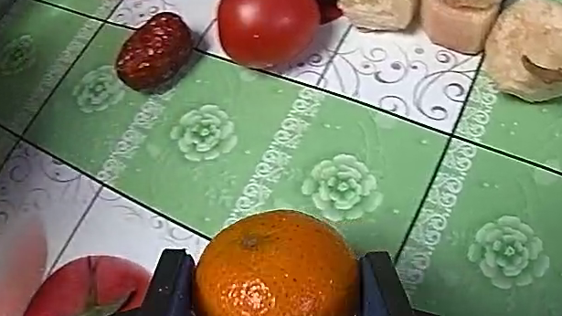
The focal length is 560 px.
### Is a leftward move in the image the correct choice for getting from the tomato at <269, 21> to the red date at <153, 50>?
yes

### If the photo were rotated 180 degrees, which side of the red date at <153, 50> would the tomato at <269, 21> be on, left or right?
left

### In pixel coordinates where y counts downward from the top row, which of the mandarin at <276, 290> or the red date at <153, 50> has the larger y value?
the mandarin

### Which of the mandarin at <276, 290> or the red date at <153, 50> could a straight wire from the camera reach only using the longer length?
the red date

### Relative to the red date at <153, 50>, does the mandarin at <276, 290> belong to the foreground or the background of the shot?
the foreground

